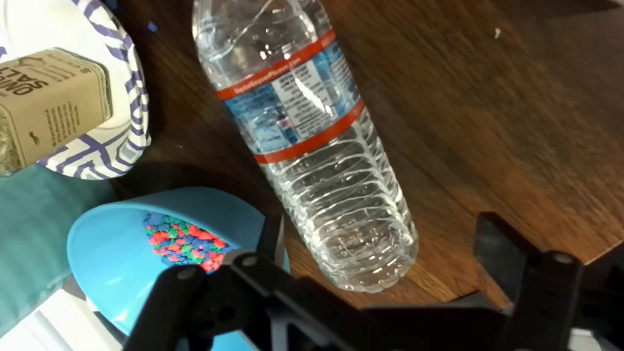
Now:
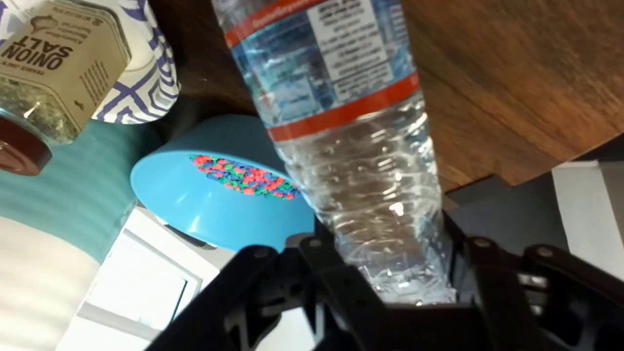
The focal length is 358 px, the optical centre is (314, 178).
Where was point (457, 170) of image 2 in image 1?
[438, 280]
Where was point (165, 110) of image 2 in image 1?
[128, 164]
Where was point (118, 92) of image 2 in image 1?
[87, 147]
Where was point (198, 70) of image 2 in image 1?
[175, 137]
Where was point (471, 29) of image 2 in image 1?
[446, 114]
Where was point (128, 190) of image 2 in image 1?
[63, 258]
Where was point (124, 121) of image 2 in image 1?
[83, 175]
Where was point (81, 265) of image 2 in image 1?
out of view
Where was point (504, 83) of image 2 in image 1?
[483, 176]
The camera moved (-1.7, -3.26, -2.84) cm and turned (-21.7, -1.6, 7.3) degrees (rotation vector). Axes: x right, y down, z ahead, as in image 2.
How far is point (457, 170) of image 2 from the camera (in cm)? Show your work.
Same point in image 1: (438, 280)
Lens distortion: small
With the camera's turn undone = (438, 280) rotated by (21.7, 1.6, -7.3) degrees = (449, 125)
Shift in y = 125 − 170 = -45 px
Pixels from centre = 125 − 178 = -53 px
Depth = (focal length × move down − pixels from centre × move ahead) ÷ shift = (358 × (-3.26) − (-53) × (-2.84)) ÷ (-45) = (-1167.08 − 150.52) ÷ (-45) = -1317.6 ÷ (-45) = 29.3 cm
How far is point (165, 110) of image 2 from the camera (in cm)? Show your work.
Same point in image 1: (128, 164)
Lens distortion: small
With the camera's turn undone = (128, 164) rotated by (21.7, 1.6, -7.3) degrees = (117, 47)
Shift in y = 47 − 110 = -63 px
Pixels from centre = 47 − 178 = -131 px
Depth = (focal length × move down − pixels from centre × move ahead) ÷ shift = (358 × (-3.26) − (-131) × (-2.84)) ÷ (-63) = (-1167.08 − 372.04) ÷ (-63) = -1539.12 ÷ (-63) = 24.4 cm
